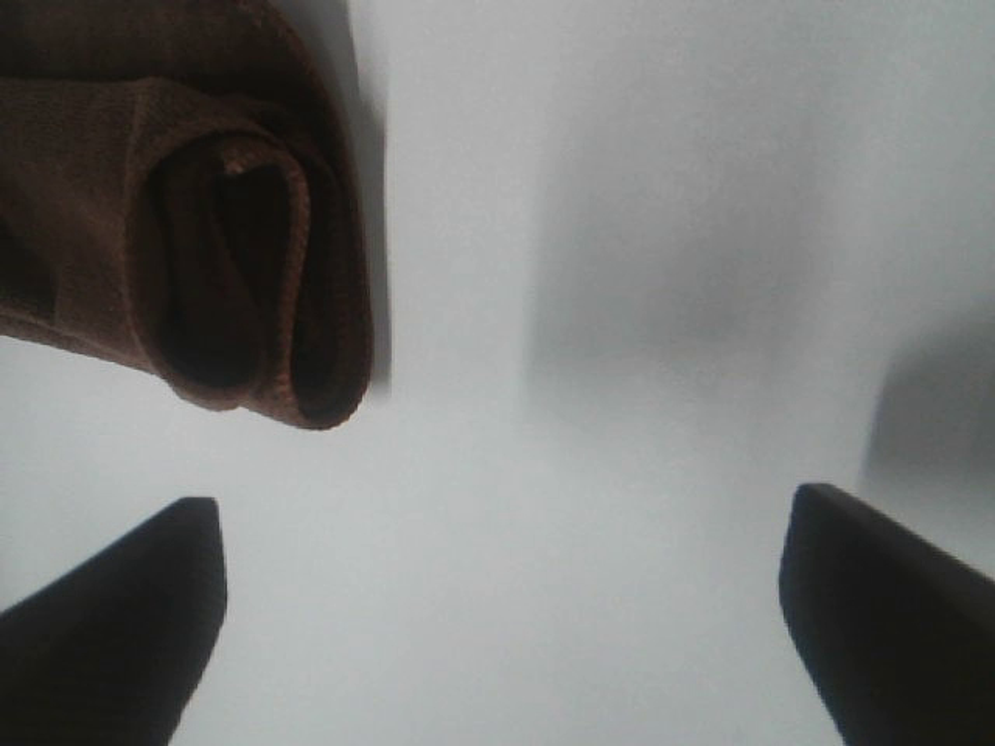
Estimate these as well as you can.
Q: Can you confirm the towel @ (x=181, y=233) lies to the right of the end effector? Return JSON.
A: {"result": false}
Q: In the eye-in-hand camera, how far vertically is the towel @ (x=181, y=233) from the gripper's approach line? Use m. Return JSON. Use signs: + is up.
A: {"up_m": 0.034}
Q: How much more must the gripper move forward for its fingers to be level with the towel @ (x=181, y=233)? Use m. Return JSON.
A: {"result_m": 0.069}
